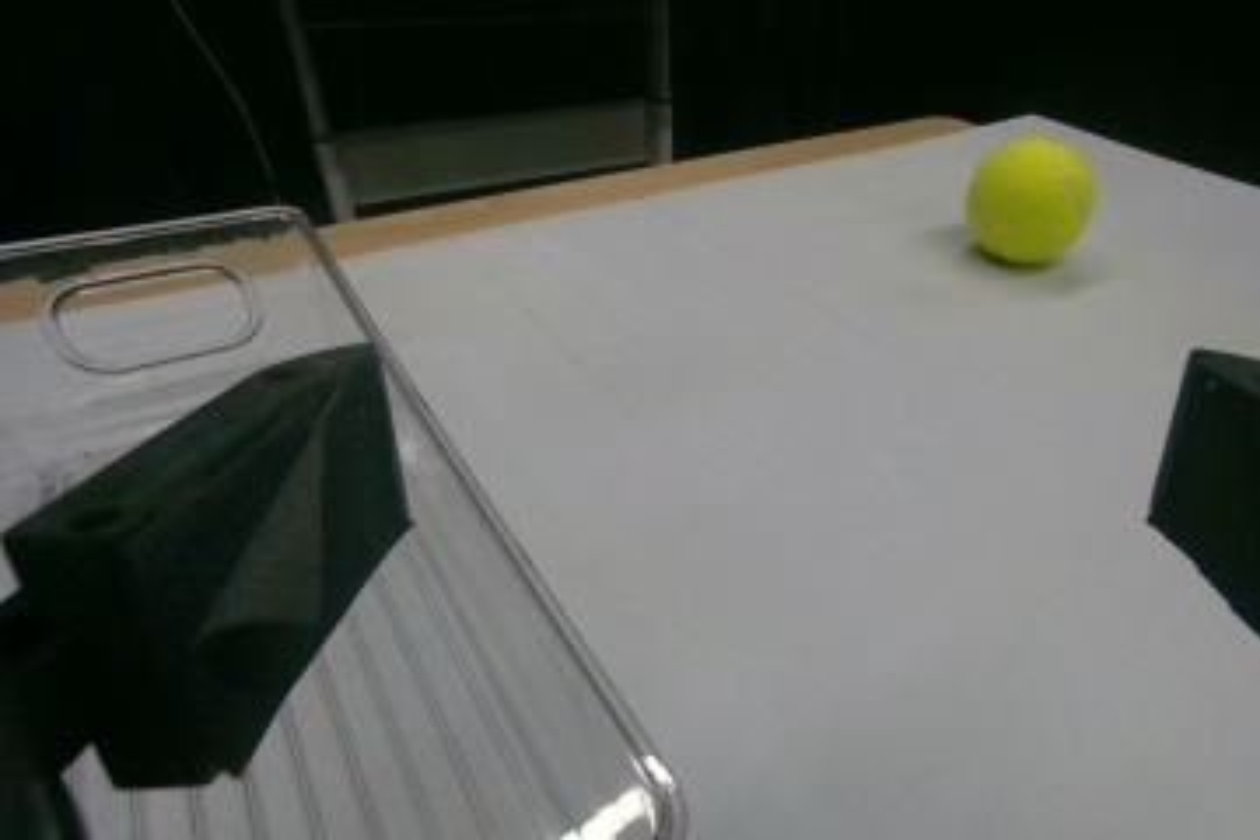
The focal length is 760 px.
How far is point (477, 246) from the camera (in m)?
0.410
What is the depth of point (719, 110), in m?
1.787
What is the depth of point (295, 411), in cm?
7.0
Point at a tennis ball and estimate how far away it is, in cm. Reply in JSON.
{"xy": [1034, 183], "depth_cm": 38.1}
